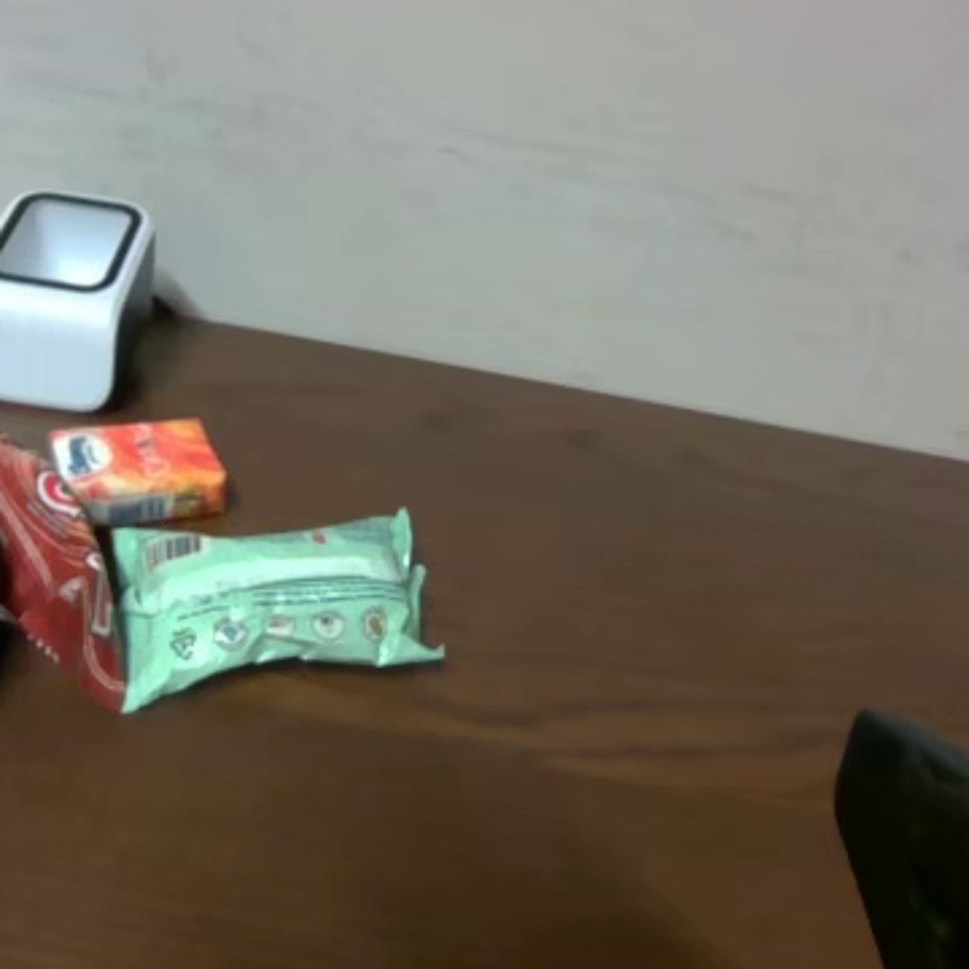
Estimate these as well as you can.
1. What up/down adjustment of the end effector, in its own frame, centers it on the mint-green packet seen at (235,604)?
10.3 centimetres down.
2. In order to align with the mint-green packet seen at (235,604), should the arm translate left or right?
Left.
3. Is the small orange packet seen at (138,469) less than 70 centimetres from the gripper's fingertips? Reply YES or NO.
YES.
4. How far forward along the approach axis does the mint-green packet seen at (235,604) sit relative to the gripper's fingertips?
20.0 centimetres.
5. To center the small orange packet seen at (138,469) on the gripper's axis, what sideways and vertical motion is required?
11.3 centimetres left, 8.8 centimetres down.
